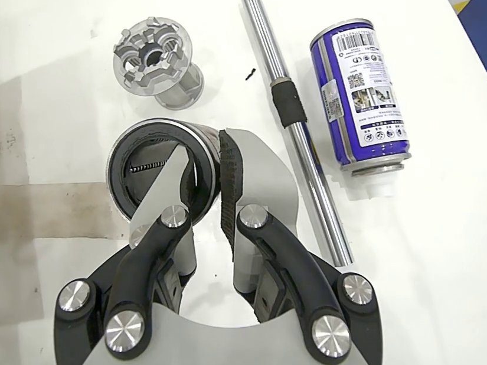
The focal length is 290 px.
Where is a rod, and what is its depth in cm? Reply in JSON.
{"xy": [284, 93], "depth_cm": 20.5}
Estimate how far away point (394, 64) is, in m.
0.208
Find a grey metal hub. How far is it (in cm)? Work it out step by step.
Pixel: (153, 52)
Edges: (141, 22), (170, 109)
Span in pixels = √((170 - 141)² + (109 - 22)²) = 92 px
Physical span ≈ 6.8 cm
Depth = focal length · physical span / span in pixels = 290 · 6.8 / 92 = 21.4 cm
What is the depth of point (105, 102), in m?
0.254
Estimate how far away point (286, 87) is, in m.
0.205
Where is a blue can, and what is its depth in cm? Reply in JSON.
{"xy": [368, 130], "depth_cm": 16.2}
